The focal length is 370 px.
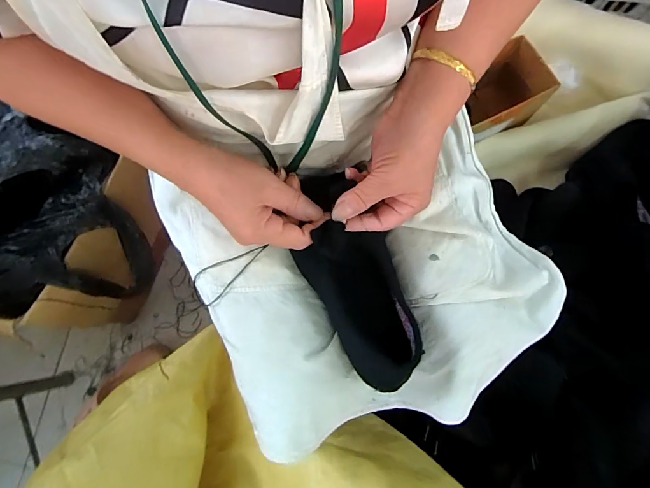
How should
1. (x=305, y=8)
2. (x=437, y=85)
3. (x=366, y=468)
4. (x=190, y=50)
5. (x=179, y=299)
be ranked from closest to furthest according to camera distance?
(x=305, y=8)
(x=190, y=50)
(x=437, y=85)
(x=366, y=468)
(x=179, y=299)

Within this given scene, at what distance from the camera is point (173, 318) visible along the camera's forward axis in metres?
0.836

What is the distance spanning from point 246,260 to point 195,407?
0.339 meters

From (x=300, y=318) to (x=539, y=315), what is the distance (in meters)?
0.255

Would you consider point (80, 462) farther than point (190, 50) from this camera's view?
Yes

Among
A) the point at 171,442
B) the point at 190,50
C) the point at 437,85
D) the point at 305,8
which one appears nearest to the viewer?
the point at 305,8

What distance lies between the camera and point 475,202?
387 mm

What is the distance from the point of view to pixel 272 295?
366 mm

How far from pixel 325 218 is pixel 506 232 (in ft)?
0.727

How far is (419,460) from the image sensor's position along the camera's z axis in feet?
1.653

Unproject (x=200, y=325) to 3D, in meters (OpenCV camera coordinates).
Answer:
(-0.272, 0.180, 0.833)

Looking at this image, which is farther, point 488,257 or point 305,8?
point 488,257

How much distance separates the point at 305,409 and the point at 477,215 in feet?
0.866

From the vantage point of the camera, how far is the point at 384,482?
440 millimetres

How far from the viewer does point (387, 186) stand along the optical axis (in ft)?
1.002

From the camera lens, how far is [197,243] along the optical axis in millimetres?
393

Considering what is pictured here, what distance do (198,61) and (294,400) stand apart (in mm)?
287

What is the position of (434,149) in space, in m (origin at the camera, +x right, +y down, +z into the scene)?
(0.095, -0.082, 0.308)

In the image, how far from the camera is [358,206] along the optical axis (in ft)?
1.056

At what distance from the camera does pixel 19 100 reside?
31.1 cm

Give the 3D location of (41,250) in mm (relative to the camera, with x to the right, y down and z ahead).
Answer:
(-409, 9, 560)

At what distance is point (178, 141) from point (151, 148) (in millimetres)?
22

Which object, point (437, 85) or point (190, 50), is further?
point (437, 85)
